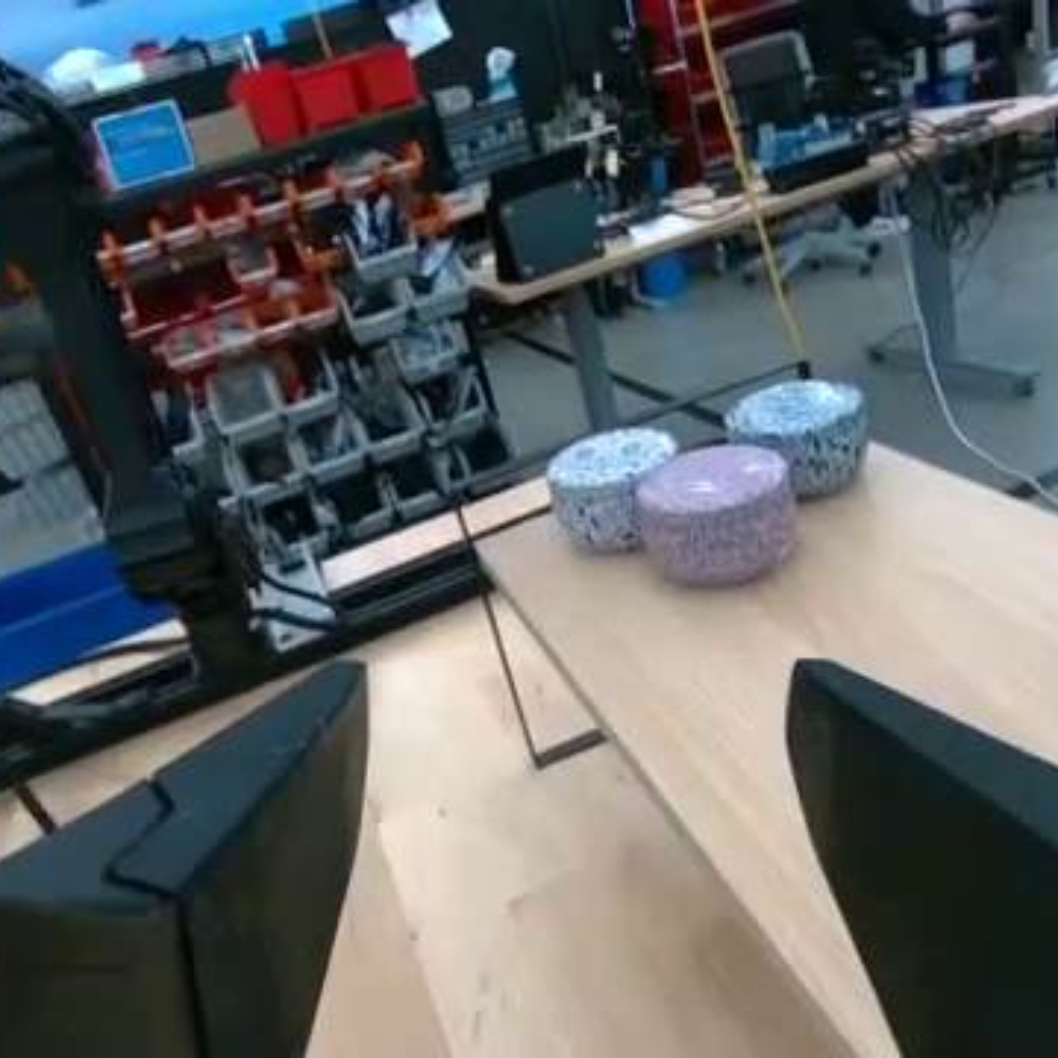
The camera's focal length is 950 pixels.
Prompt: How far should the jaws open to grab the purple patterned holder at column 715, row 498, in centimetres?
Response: 6.1

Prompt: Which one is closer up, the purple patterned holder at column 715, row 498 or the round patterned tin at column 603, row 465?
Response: purple patterned holder

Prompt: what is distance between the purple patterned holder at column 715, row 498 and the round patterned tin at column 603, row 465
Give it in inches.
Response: 2.9

